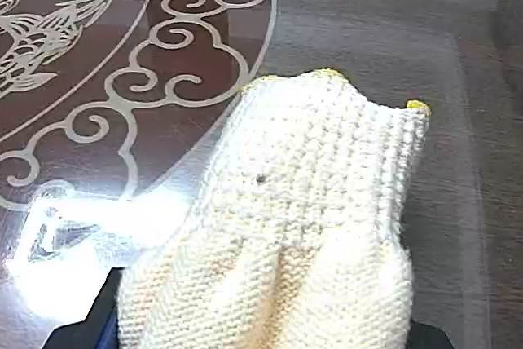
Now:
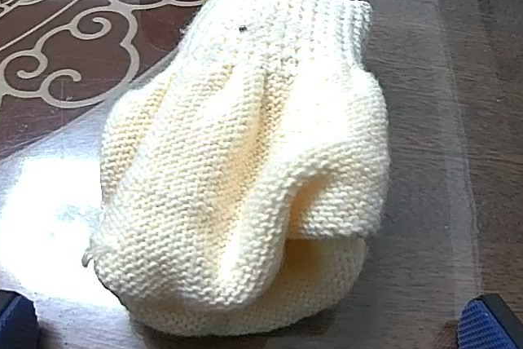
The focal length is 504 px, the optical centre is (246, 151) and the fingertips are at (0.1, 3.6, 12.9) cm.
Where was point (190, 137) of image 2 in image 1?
[188, 340]
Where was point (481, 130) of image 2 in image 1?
[507, 264]
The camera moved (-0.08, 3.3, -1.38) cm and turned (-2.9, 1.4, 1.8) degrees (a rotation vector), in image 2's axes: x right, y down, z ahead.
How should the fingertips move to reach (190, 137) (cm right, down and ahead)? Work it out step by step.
Same point in image 1: (188, 340)
Lens distortion: noticeable, but triangulation still works here
Without the rotation = (188, 340) rotated by (2.9, -1.4, -1.8) degrees = (182, 314)
Disparity in y = 314 - 137 = 177 px
Pixels from centre = 314 - 151 = 163 px
Depth = (focal length × move down - pixels from centre × move ahead) / disparity = (504 × 3.3 - 163 × (-1.38)) / 177 = (1663.2 - (-224.94)) / 177 = 1888.14 / 177 = 10.7 cm
Right of the camera = (x - centre x) × depth / focal length = (190 - 246) × 10.7 / 504 = -1.2 cm
Down from the camera = (y - centre y) × depth / focal length = (137 - 151) × 10.7 / 504 = -0.3 cm
From the fingertips = (right, down, depth) - fingertips = (-1.2, -0.3, 10.7) - (0.1, 3.6, 12.9) = (-1.3, -3.9, -2.2) cm
Between the fingers? no
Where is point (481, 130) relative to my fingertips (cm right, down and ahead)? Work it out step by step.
Same point in image 1: (507, 264)
Lens distortion: too large to triangulate
Depth by eye ≈ 15.6 cm
Right of the camera ≈ 7.9 cm
Down from the camera ≈ -0.7 cm
From the fingertips = (right, down, depth) - fingertips = (7.9, -0.7, 15.6) - (0.1, 3.6, 12.9) = (7.8, -4.3, 2.7) cm
Between the fingers? no
